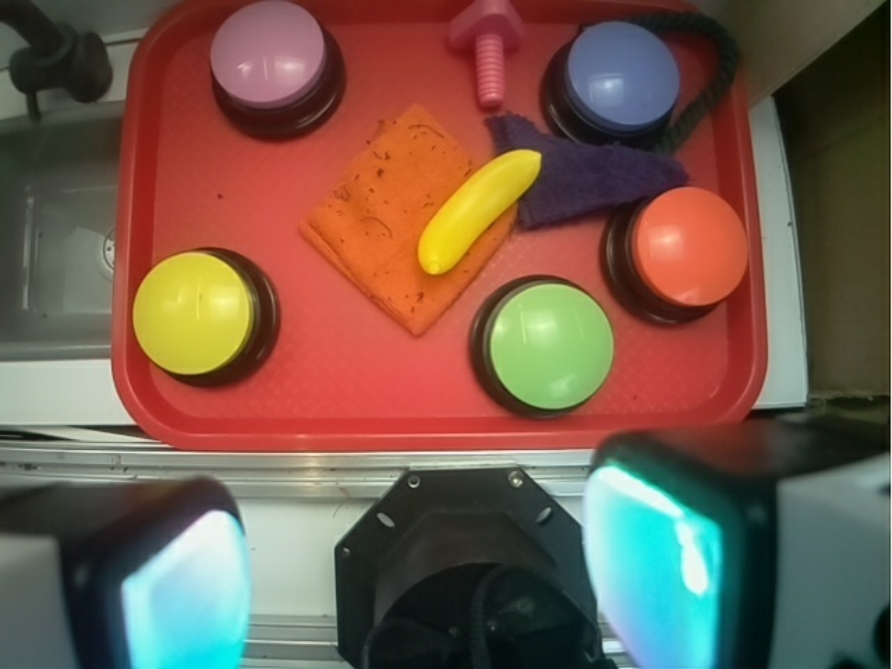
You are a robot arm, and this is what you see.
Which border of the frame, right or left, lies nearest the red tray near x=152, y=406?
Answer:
Left.
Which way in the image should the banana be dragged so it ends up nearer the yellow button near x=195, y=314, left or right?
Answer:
Left.
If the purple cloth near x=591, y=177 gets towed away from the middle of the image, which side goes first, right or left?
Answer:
Right.
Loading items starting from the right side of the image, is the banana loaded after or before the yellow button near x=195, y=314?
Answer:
Before.
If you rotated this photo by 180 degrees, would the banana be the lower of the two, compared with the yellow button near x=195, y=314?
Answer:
Yes.
